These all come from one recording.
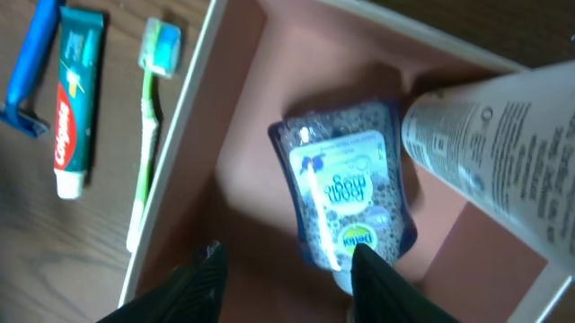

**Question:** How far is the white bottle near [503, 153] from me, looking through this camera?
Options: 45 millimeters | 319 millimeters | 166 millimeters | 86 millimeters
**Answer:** 86 millimeters

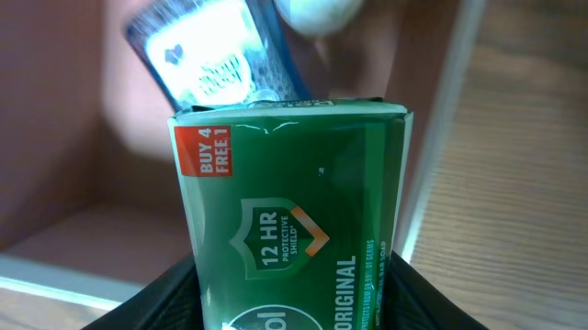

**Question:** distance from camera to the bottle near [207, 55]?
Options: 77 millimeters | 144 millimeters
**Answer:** 144 millimeters

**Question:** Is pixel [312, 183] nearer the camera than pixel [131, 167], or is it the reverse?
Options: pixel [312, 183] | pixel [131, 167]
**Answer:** pixel [312, 183]

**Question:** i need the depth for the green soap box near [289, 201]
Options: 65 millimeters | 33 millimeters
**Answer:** 65 millimeters

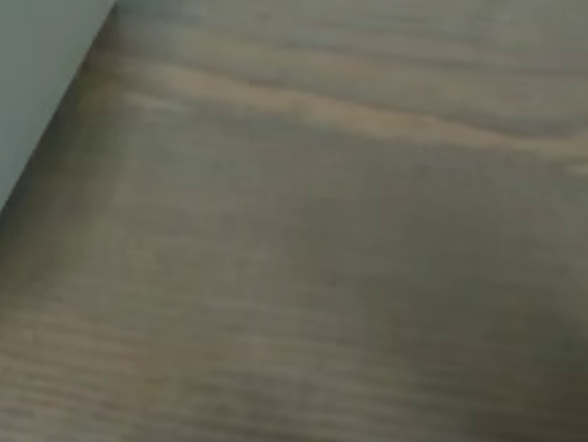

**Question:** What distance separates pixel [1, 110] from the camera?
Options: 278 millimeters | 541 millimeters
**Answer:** 278 millimeters

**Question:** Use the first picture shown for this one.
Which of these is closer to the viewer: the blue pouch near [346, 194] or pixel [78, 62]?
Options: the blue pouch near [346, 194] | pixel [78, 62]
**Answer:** the blue pouch near [346, 194]

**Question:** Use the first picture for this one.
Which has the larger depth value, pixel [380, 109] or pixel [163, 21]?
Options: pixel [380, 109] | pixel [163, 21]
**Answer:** pixel [163, 21]

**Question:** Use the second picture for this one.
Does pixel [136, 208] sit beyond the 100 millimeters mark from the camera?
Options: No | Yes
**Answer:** Yes

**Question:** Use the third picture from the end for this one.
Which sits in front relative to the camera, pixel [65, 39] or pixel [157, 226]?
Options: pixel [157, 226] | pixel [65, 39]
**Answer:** pixel [157, 226]

